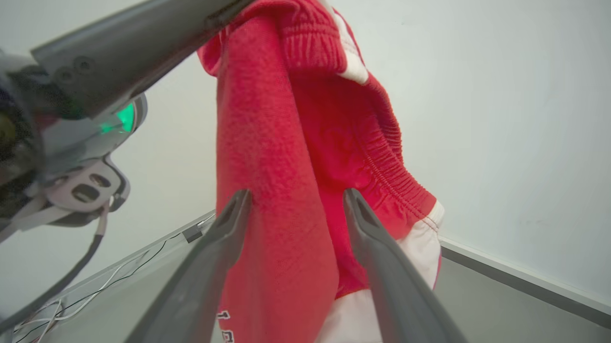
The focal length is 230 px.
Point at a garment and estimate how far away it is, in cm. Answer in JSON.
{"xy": [268, 61], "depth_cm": 9.2}
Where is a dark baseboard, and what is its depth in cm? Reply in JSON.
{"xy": [518, 284], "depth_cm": 52.6}
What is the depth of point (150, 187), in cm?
62.0
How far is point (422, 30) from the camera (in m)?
0.461
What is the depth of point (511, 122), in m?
0.421
